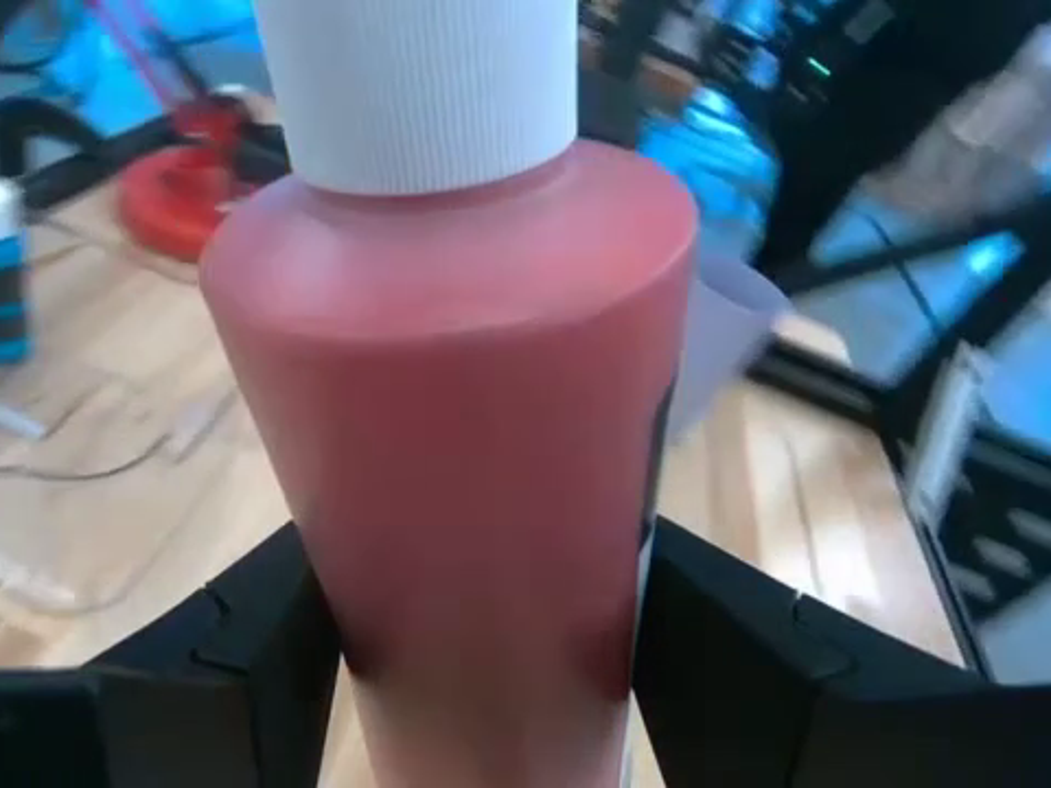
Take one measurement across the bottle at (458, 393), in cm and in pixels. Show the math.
Real size ~ 4.0 cm
Opposite edges: (244, 393), (671, 393)
Size in the image = 671 - 244 = 427 px
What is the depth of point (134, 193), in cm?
55.4
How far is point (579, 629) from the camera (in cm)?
7.8
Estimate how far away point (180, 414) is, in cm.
42.8
